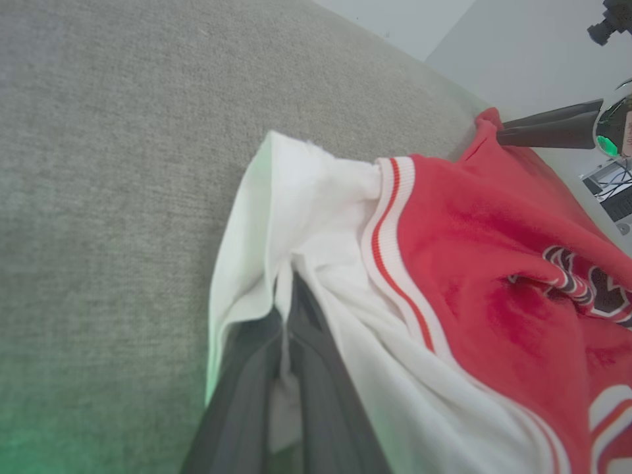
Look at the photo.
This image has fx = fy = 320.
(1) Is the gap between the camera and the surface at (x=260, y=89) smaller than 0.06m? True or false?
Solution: false
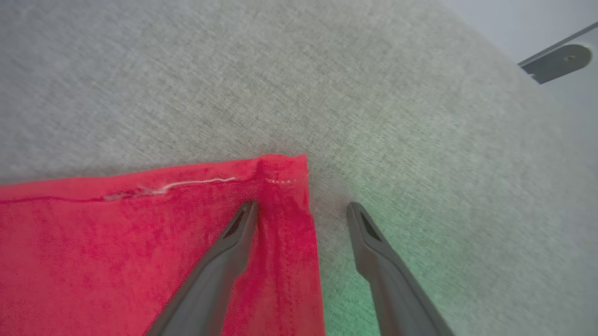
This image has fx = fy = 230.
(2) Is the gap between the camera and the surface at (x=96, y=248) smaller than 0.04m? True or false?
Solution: false
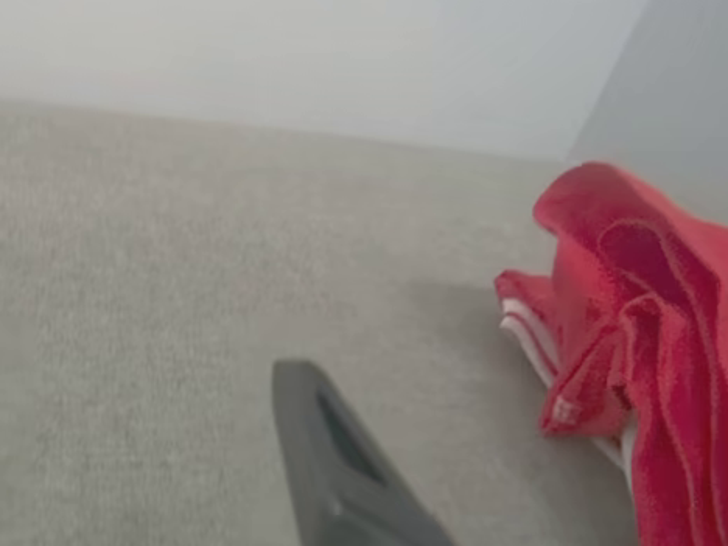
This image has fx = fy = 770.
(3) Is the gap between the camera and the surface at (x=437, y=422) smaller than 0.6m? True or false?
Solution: true
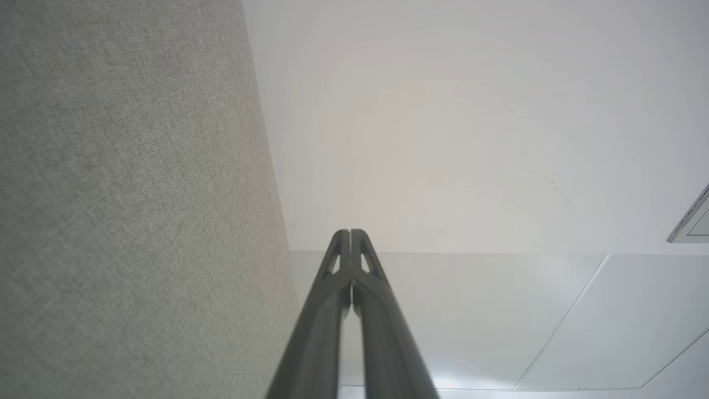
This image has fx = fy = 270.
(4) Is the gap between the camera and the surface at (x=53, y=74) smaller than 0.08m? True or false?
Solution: false
